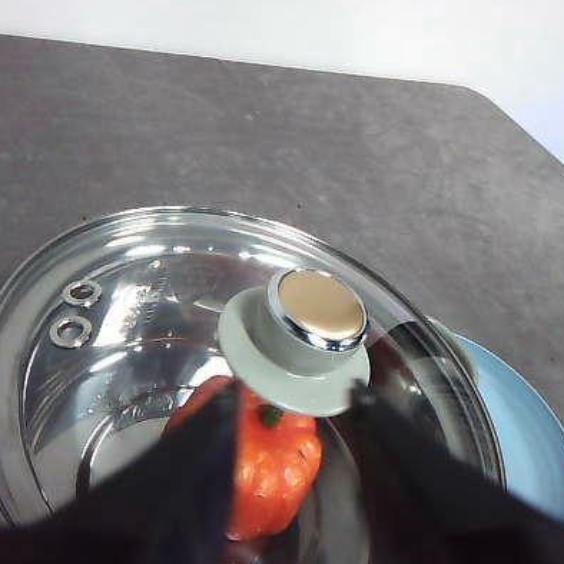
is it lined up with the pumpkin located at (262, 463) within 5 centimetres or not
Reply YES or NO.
NO.

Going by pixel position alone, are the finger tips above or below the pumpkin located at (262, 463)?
Above.

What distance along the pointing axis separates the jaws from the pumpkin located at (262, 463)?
14.2 centimetres.

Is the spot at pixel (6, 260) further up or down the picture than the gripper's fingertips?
Up.

